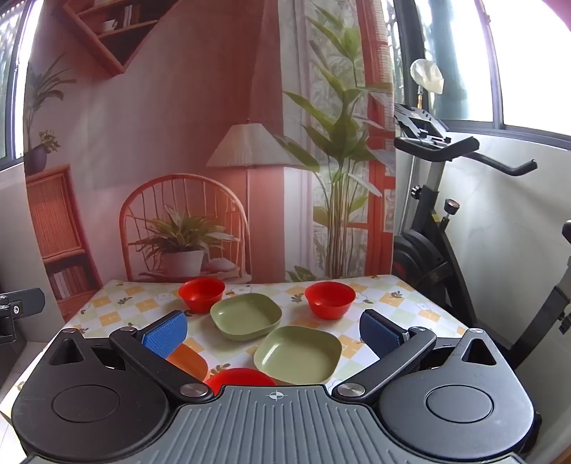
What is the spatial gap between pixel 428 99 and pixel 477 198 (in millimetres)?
675

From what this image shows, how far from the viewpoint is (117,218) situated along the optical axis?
2.399 ft

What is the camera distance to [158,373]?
6.2 centimetres

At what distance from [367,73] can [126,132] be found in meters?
0.777

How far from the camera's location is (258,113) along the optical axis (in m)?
0.698

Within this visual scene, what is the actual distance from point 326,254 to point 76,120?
0.940 meters

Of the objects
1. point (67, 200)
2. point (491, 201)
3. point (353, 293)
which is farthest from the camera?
point (491, 201)

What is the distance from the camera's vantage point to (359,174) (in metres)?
0.819

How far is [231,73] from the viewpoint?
25.12 inches

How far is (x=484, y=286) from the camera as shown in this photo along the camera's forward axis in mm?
854

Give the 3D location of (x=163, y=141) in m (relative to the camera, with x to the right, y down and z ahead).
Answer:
(-0.313, -0.309, 0.673)

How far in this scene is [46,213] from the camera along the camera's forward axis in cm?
64.4

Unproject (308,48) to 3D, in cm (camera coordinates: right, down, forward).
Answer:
(10.7, -61.7, 64.5)

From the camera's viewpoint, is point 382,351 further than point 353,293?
No

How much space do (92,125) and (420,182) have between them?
4.670ft

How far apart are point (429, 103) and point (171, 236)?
4.885 feet

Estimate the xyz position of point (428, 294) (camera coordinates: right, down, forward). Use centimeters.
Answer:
(55.1, 16.1, 82.9)

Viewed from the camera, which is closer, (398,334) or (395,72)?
(398,334)

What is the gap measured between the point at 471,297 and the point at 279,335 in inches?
37.58

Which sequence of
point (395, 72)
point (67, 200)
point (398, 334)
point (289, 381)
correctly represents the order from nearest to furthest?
point (398, 334), point (289, 381), point (67, 200), point (395, 72)

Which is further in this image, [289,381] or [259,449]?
[289,381]

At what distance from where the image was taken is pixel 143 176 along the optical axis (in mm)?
699

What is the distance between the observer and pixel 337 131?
762 mm
